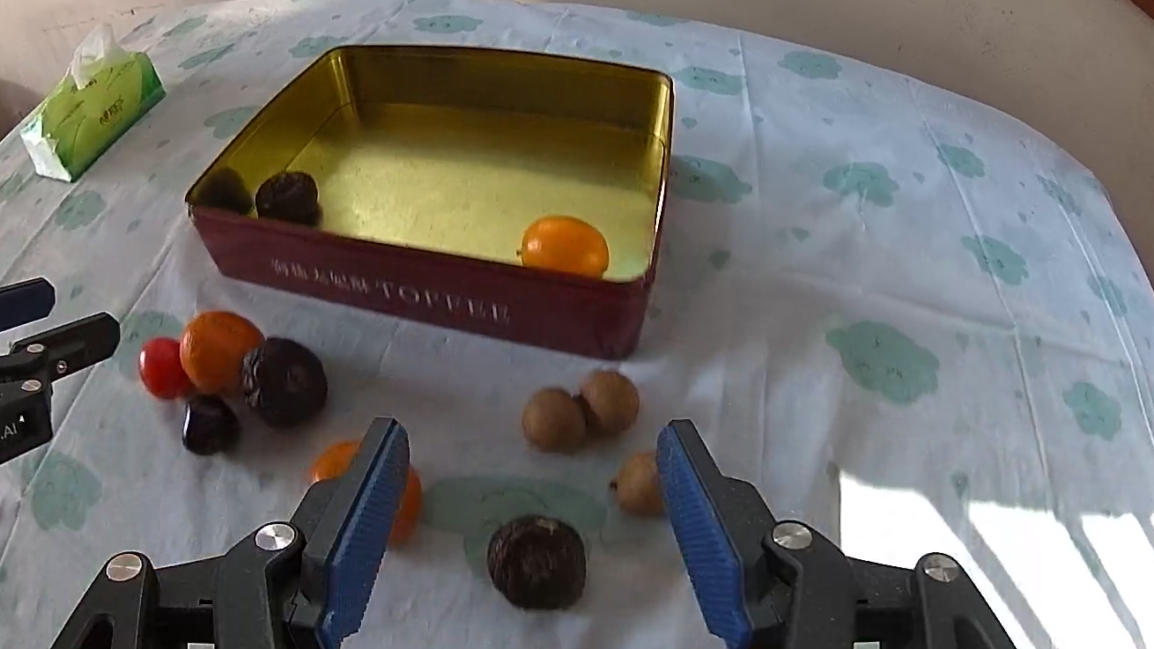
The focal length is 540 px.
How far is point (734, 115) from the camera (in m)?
0.360
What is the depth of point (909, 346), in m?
0.233
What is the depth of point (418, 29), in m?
0.460
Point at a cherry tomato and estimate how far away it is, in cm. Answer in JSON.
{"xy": [162, 366], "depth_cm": 20.5}
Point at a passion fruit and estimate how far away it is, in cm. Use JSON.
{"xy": [288, 198], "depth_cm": 27.8}
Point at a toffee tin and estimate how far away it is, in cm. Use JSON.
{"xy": [437, 302], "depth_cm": 23.2}
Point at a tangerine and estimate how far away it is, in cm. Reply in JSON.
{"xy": [564, 247], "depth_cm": 23.8}
